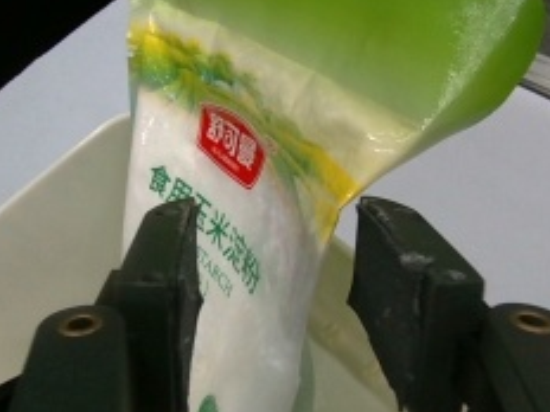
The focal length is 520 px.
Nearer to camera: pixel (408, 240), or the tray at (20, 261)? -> Pixel (408, 240), by the look of it.
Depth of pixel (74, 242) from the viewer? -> It's about 24.7 cm away.
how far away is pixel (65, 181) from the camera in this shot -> I'd say 22.8 cm.
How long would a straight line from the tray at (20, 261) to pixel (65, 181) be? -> approx 4.4 cm
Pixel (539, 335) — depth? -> It's roughly 6.9 cm from the lens.
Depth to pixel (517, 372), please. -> Its depth is about 6.3 cm.
